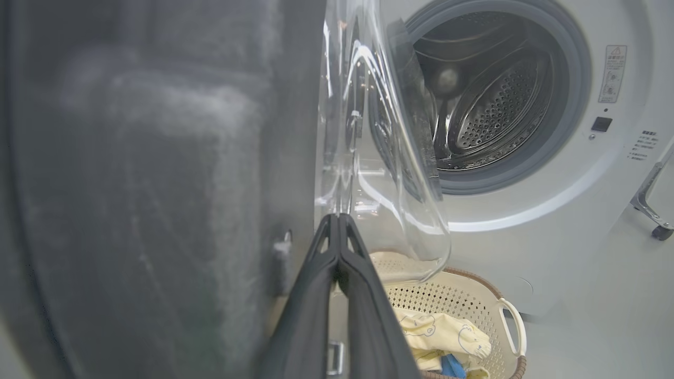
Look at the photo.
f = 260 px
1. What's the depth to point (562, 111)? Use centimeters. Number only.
38.3
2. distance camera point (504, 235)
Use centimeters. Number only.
49.4
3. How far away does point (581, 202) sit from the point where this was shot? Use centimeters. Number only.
42.4
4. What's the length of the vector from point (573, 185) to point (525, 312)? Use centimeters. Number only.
32.7
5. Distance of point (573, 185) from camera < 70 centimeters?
yep
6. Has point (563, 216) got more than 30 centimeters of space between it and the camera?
yep
